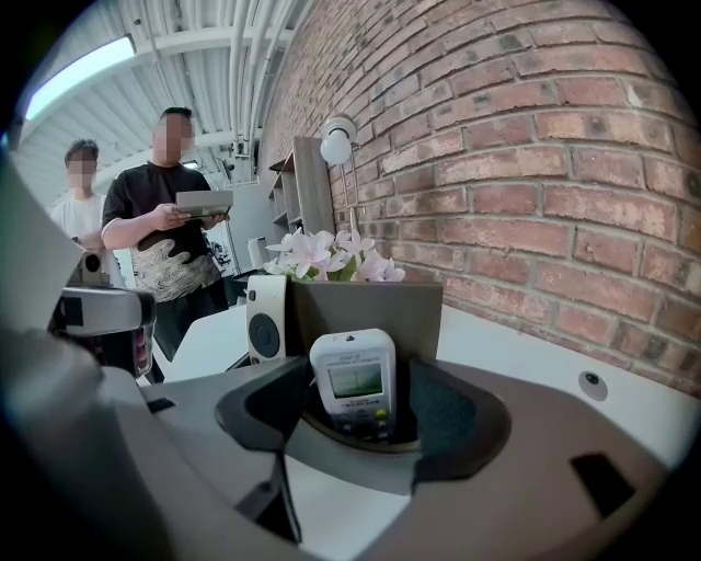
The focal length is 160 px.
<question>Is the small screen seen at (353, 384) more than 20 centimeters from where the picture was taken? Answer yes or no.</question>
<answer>no</answer>
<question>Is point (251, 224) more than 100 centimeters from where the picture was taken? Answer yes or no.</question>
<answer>yes</answer>
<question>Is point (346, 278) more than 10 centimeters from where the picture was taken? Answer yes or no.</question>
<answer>yes</answer>
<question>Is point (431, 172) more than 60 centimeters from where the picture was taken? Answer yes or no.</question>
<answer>no</answer>
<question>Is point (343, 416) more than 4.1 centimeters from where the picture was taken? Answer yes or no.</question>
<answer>yes</answer>
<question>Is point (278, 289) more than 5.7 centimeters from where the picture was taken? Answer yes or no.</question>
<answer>yes</answer>
